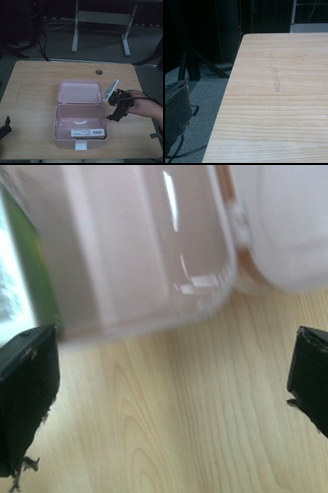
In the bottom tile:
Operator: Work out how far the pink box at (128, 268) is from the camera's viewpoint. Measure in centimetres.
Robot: 24.9 centimetres.
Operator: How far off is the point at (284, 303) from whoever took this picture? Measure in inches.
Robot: 10.8 inches.
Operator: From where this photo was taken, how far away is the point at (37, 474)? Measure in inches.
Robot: 9.7 inches.
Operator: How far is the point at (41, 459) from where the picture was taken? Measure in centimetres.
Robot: 24.7 centimetres.
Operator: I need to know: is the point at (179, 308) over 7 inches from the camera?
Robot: Yep.
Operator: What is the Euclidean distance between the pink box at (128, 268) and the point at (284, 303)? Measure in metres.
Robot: 0.143 metres.
